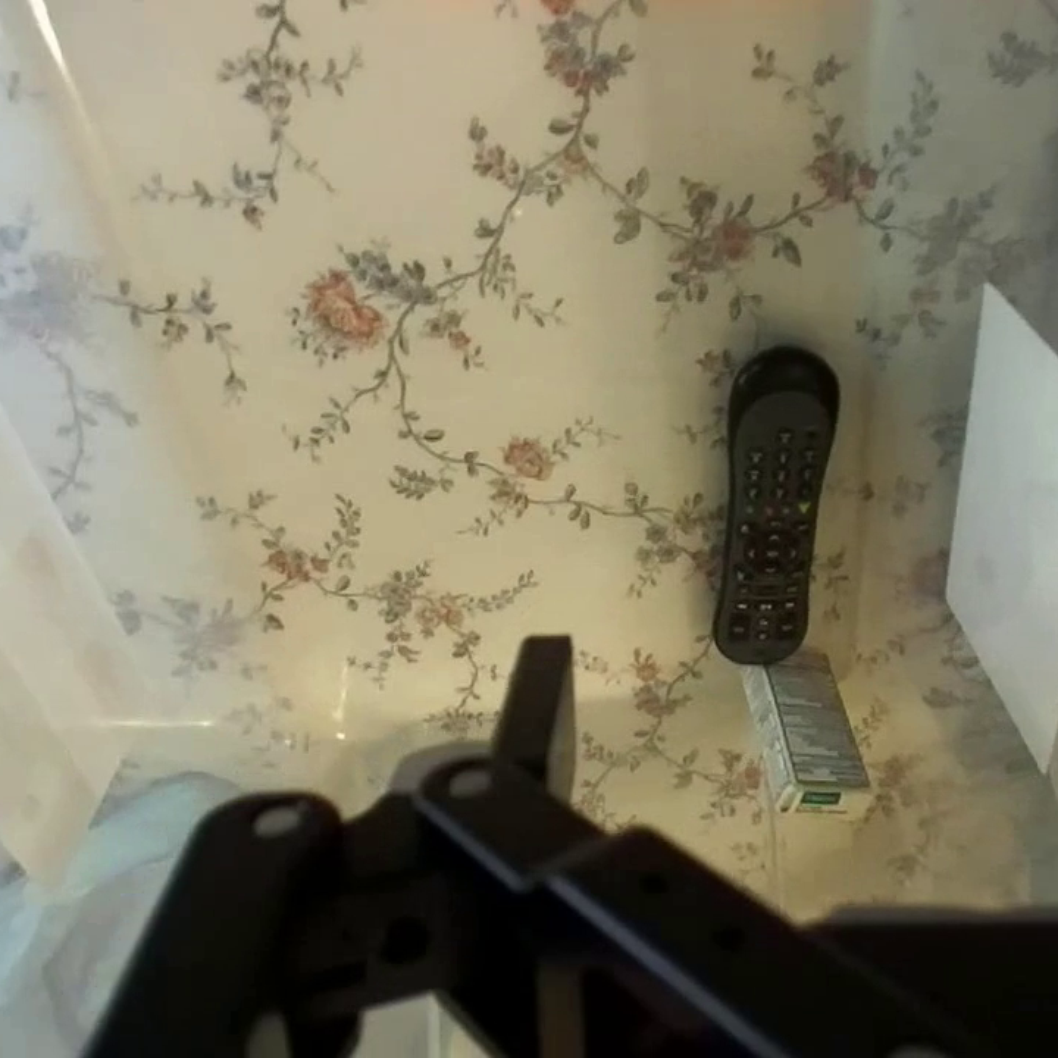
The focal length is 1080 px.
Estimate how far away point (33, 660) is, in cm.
39.9
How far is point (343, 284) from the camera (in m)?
0.468
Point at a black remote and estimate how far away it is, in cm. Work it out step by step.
Location: (782, 406)
Edges: (730, 500), (817, 512)
Size in pixels = sqrt((817 - 730)^2 + (512 - 500)^2) = 88 px
True size ≈ 4.3 cm
Depth = focal length * true size / size in pixels = 1080 * 4.3 / 88 = 52.8 cm
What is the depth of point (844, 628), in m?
0.612
